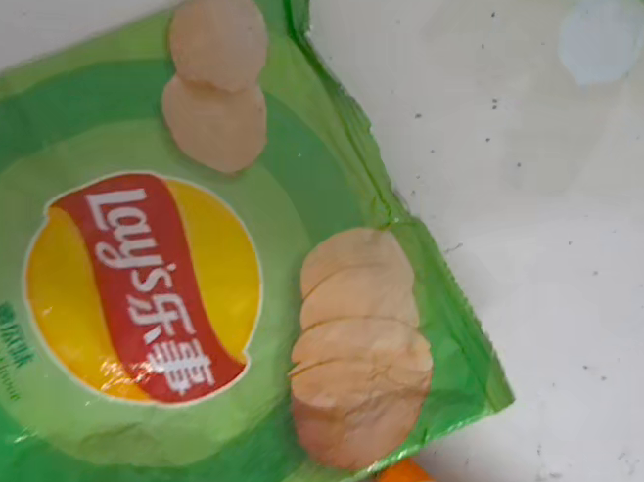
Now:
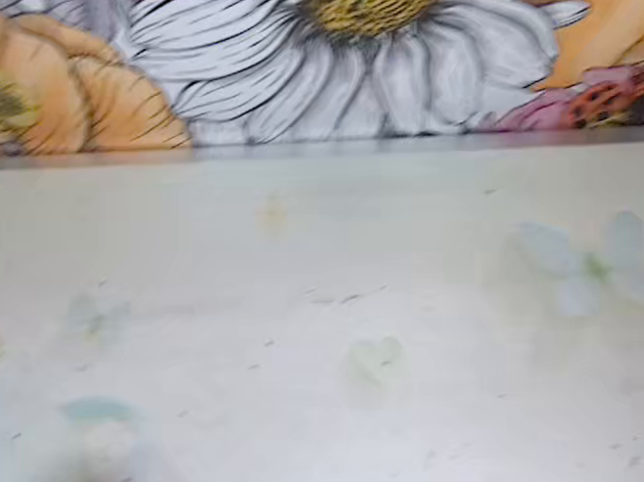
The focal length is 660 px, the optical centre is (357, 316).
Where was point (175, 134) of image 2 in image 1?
out of view
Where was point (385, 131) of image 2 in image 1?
out of view
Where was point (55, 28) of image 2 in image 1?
out of view
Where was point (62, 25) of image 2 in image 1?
out of view
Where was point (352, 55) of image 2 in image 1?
out of view
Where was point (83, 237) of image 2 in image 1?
out of view
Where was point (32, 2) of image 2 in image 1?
out of view
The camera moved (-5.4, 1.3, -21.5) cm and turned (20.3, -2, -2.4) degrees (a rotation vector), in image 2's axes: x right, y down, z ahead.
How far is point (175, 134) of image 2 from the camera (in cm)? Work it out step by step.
Match in image 1: out of view, so can't triangulate
Estimated depth ~ 53.7 cm
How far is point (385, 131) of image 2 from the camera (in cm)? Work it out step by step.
Match in image 1: out of view, so can't triangulate
Estimated depth ~ 56.7 cm
